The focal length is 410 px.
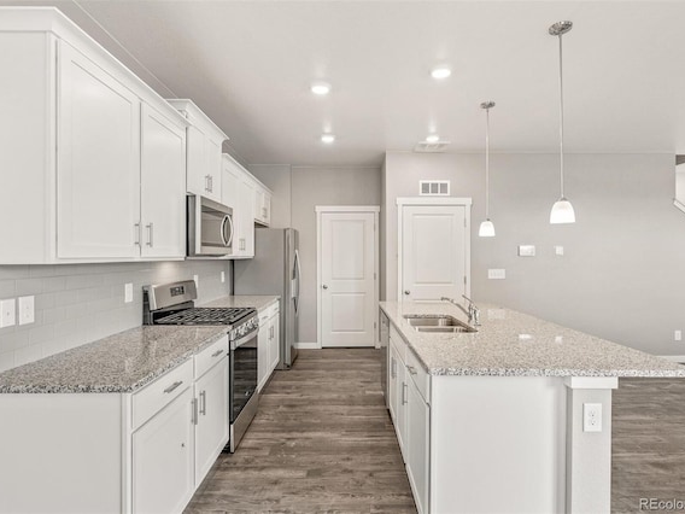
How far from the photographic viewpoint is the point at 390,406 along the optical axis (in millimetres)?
3336

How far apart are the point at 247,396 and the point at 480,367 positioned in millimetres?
2002

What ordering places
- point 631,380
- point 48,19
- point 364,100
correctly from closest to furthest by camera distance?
point 48,19, point 364,100, point 631,380

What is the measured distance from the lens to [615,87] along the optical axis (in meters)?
3.21

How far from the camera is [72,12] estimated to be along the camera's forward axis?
2.06m

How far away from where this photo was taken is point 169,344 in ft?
7.14

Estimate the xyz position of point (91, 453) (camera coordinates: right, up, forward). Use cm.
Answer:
(-95, -74, 151)

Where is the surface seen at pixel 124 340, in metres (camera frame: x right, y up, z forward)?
(-1.24, -0.48, 2.27)

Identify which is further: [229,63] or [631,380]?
[631,380]

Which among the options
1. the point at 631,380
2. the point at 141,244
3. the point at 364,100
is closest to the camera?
the point at 141,244

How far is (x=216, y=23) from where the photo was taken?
7.28 ft

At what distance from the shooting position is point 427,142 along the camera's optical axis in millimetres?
4681

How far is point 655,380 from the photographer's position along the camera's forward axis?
454cm

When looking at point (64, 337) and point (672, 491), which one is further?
point (672, 491)

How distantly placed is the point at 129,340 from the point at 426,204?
385 cm

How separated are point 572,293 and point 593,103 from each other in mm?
2600

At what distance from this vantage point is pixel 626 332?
208 inches

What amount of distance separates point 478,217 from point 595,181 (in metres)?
1.56

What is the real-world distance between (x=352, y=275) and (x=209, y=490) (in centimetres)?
387

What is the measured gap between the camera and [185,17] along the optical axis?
2157mm

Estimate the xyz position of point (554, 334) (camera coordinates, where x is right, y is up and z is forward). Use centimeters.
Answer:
(128, -47, 248)

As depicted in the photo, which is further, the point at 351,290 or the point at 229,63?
the point at 351,290

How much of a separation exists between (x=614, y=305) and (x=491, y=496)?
4504 mm
